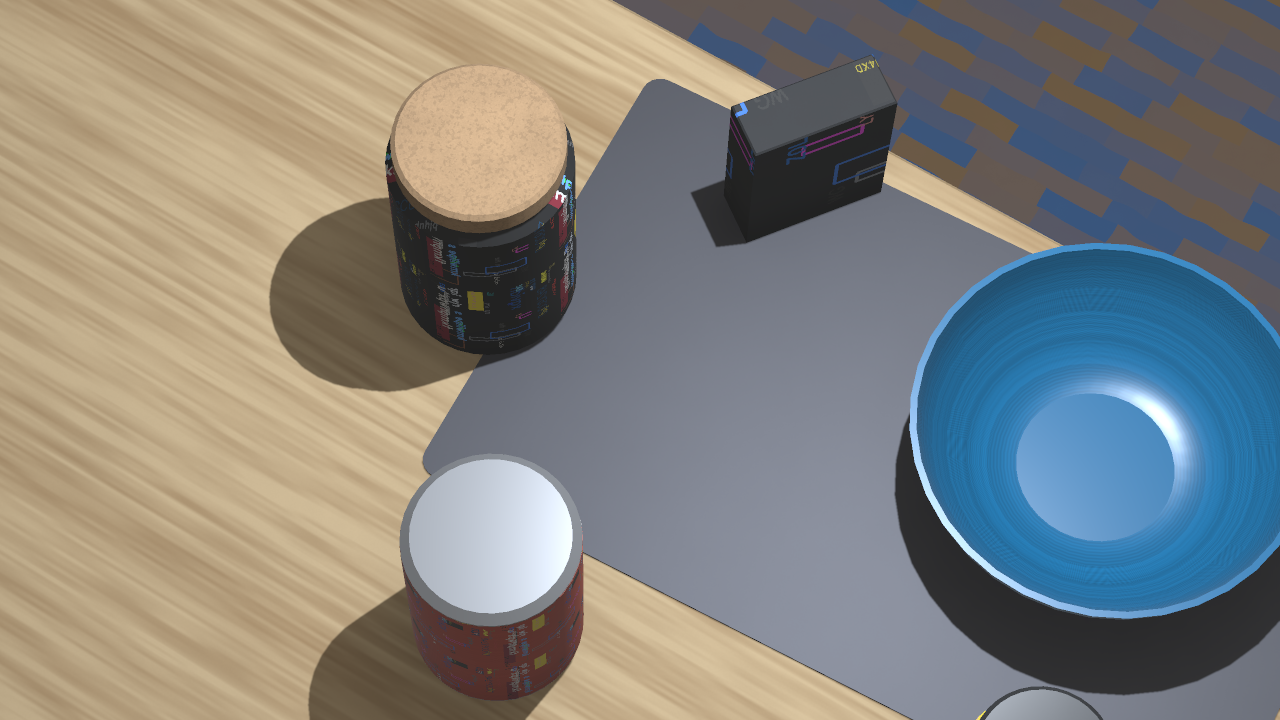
The bowl at pixel (1103, 430) closer than 0.6m to the lens?
A) No B) Yes
A

The can at pixel (494, 576) closer than 0.87m to the lens?
A) Yes B) No
B

The jar at pixel (483, 208) closer than 0.6m to the lens?
A) No B) Yes
A

Pixel (931, 444) closer than 3m to the lens?
A) No B) Yes
B

